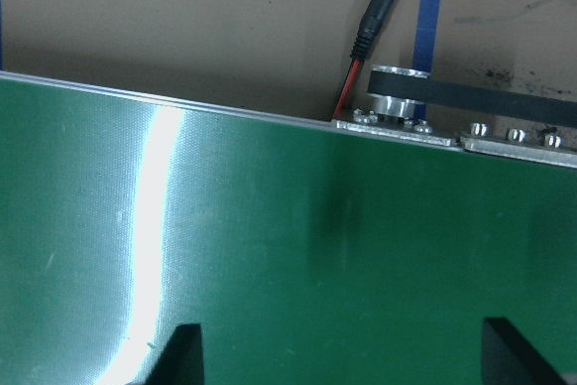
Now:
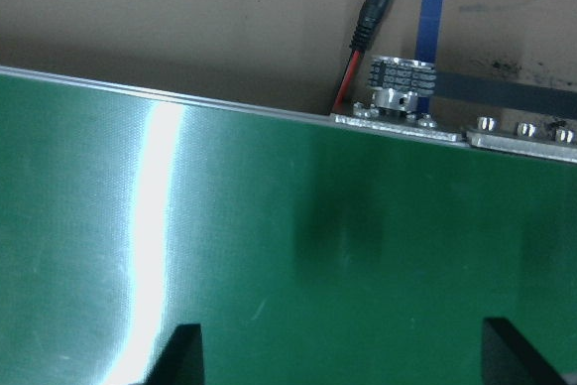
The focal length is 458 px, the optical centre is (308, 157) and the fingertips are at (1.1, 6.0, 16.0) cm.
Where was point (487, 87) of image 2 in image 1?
[479, 95]
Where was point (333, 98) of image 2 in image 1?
[334, 105]
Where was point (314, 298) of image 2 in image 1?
[315, 296]
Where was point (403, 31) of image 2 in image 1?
[401, 41]
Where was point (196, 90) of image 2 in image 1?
[200, 96]
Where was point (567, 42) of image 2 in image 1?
[557, 52]
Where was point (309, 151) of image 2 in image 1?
[310, 154]
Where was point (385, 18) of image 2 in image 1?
[383, 29]
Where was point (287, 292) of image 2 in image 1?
[288, 291]
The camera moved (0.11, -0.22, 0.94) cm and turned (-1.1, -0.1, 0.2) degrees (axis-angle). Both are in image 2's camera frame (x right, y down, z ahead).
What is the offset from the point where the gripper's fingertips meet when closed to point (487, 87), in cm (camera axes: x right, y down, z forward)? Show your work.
Match in image 1: (479, 95)
Lens distortion: small
Corrected for the turn = (479, 95) rotated by (1.1, 0.1, -0.2) degrees = (480, 85)
Shift in x = 480 − 487 = -7 px, too small to triangulate
Depth by eye ≈ 17.8 cm
Right of the camera = (x − centre x) × depth / focal length = (487 − 308) × 17.8 / 458 = 7.0 cm
Down from the camera = (y − centre y) × depth / focal length = (87 − 157) × 17.8 / 458 = -2.7 cm
Offset = (right, down, depth) − fingertips = (7.0, -2.7, 17.8) − (1.1, 6.0, 16.0) = (5.9, -8.7, 1.8) cm
If I closed now, would that point be between the fingertips? no
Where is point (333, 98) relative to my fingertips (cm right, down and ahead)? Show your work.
Match in image 1: (334, 105)
Lens distortion: small
Corrected for the turn = (334, 105) rotated by (1.1, 0.1, -0.2) degrees = (335, 96)
Shift in x = 335 − 333 = 2 px, too small to triangulate
Depth by eye ≈ 23.6 cm
Right of the camera = (x − centre x) × depth / focal length = (333 − 308) × 23.6 / 458 = 1.3 cm
Down from the camera = (y − centre y) × depth / focal length = (98 − 157) × 23.6 / 458 = -3.0 cm
Offset = (right, down, depth) − fingertips = (1.3, -3.0, 23.6) − (1.1, 6.0, 16.0) = (0.2, -9.0, 7.6) cm
If I closed now, would that point be between the fingertips? no
